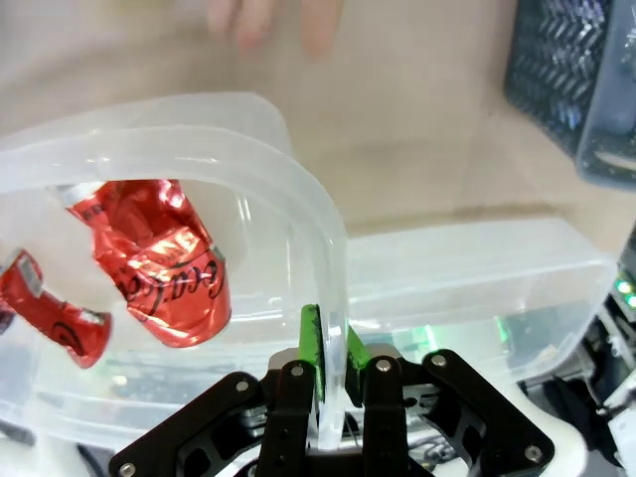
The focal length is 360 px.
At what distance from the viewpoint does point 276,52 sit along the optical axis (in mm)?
248

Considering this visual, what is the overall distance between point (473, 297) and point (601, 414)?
1.514 metres

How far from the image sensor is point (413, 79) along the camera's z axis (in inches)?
10.49

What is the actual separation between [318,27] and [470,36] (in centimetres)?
12.5

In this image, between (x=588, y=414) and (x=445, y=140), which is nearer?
(x=445, y=140)

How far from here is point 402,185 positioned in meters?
0.331

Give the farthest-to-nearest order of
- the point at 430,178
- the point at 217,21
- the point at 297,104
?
1. the point at 430,178
2. the point at 297,104
3. the point at 217,21

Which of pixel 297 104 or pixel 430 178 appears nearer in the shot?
pixel 297 104

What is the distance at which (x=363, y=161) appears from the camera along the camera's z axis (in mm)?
313

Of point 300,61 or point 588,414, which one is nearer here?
point 300,61

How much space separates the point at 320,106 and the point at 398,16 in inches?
3.88

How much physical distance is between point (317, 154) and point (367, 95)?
6.7 centimetres

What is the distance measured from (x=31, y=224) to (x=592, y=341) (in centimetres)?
298.0

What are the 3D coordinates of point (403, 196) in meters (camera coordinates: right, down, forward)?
(0.082, -0.048, 0.338)

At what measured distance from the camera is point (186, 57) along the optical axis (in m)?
0.243

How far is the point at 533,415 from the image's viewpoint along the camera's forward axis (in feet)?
1.427

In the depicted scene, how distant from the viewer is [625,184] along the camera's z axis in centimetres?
19.3

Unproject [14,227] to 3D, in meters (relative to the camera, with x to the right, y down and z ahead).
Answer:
(-0.349, -0.022, 0.309)

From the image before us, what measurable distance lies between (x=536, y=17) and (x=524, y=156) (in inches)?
5.78

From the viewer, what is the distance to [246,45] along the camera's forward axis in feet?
0.796

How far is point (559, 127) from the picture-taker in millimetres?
201

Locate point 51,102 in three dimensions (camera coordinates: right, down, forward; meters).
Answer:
(-0.244, -0.131, 0.246)

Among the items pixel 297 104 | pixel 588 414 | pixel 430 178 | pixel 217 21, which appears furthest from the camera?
pixel 588 414
